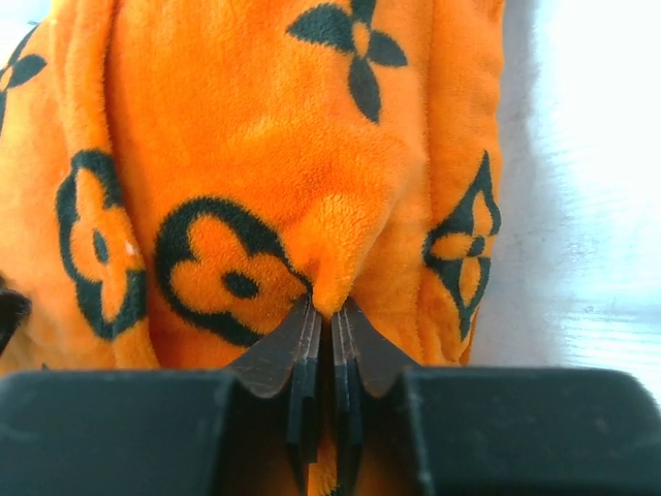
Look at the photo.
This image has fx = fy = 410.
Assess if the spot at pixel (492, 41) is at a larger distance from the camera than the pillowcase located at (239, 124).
Yes.
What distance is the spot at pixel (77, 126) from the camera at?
0.131 m.
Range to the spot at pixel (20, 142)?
0.151 m.
